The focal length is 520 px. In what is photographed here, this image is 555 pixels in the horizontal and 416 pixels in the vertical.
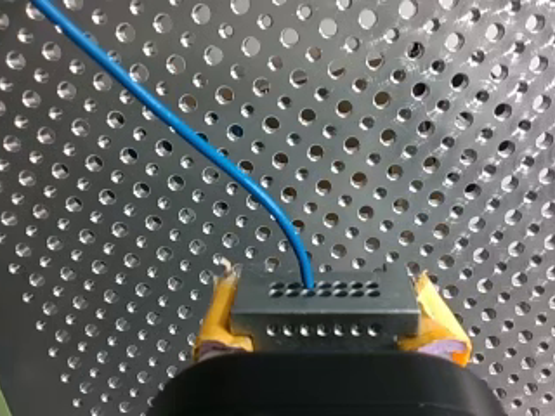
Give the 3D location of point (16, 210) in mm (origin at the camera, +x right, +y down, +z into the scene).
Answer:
(-148, 2, 311)

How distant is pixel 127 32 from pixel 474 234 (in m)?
0.216

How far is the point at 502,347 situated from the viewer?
315mm

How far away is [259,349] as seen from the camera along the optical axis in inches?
4.96

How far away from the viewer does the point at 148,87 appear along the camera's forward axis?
28.1 centimetres

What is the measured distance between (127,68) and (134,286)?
12.7 centimetres

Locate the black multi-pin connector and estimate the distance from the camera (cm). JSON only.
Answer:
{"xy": [325, 304], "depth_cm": 12.3}

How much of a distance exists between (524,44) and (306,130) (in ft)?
0.388

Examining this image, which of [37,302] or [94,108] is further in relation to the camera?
[37,302]

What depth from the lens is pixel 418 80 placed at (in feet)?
0.878

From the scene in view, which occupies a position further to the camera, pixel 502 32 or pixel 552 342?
pixel 552 342

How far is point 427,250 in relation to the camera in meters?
0.301

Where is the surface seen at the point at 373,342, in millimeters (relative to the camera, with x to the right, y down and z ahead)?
(23, 32, 122)

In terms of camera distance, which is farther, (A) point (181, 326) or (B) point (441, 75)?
(A) point (181, 326)

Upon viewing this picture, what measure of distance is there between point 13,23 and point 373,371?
270 mm

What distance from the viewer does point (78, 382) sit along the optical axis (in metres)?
0.349

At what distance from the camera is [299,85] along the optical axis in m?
0.275

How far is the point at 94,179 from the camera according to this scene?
0.301 metres
